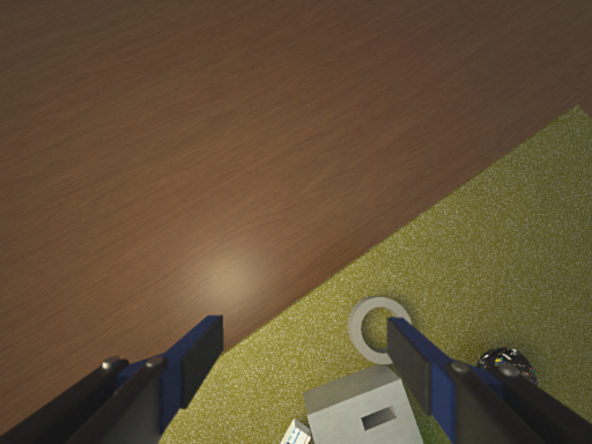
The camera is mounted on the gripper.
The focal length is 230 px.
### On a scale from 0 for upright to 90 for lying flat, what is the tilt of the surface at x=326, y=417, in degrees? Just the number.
90

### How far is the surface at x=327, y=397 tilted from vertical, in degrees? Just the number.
0

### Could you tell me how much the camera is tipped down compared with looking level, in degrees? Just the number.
78

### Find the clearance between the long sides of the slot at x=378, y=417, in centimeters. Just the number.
1.7

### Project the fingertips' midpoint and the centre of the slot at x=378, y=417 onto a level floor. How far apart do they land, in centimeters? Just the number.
22.1

